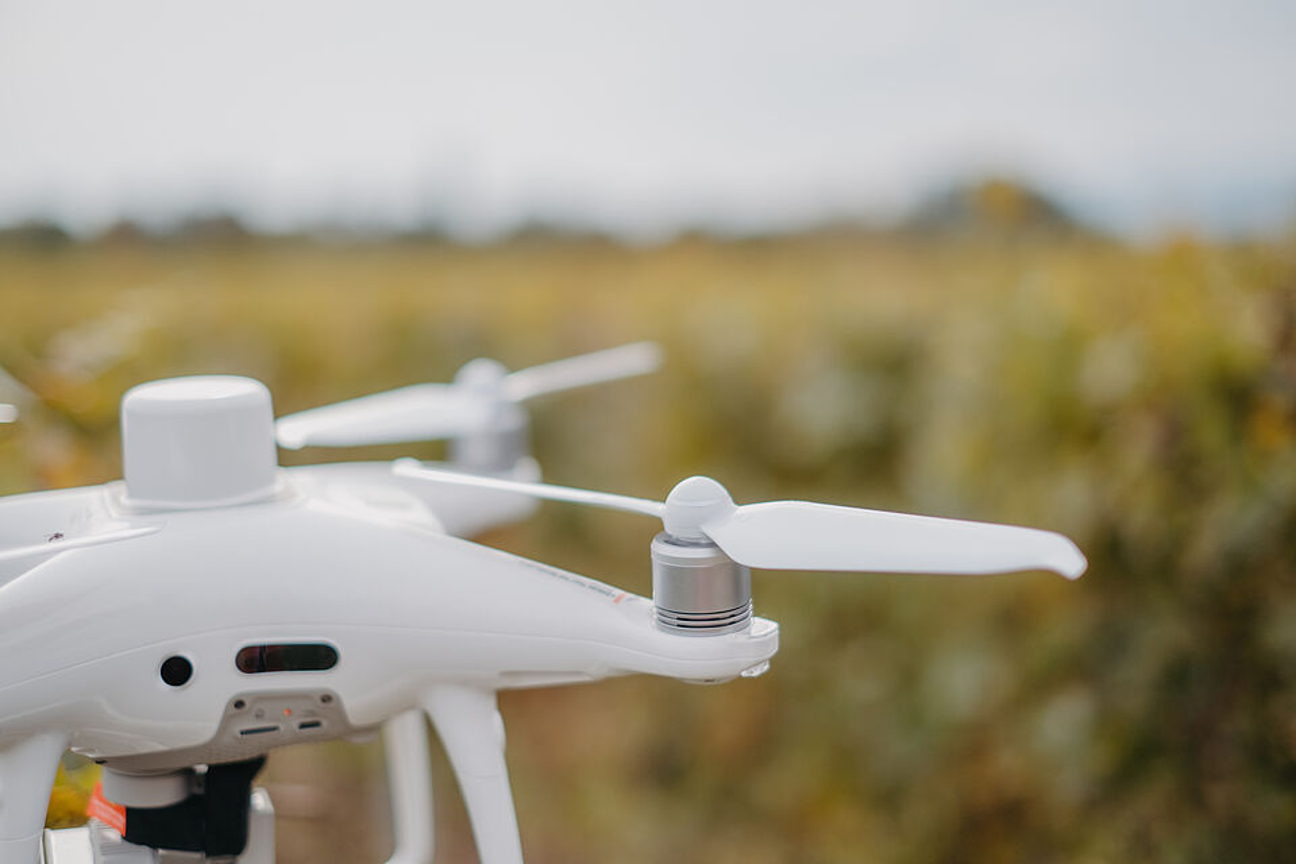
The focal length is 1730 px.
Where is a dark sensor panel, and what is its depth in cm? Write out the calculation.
Pixel: (286, 658)
Edge pixels: (234, 660), (336, 656)
Apparent size = √((336 - 234)² + (660 - 656)²) = 102 px
Real size ≈ 3.2 cm
Depth = focal length · real size / apparent size = 1730 · 3.2 / 102 = 54.3 cm
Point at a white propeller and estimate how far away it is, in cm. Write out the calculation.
Pixel: (813, 529)
Edge pixels: (397, 470), (1083, 567)
Apparent size = √((1083 - 397)² + (567 - 470)²) = 693 px
Real size ≈ 21.2 cm
Depth = focal length · real size / apparent size = 1730 · 21.2 / 693 = 52.9 cm
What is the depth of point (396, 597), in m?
0.548
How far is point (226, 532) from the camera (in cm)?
54.5
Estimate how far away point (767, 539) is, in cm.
53.1
